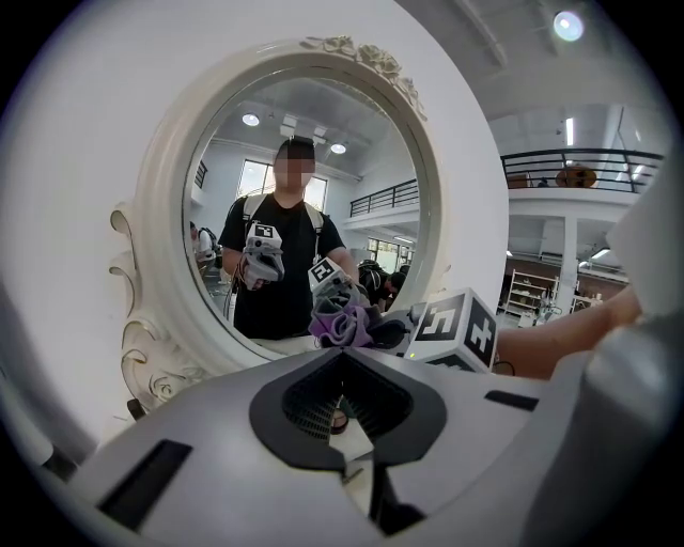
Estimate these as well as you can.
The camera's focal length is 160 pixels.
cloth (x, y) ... (342, 323)
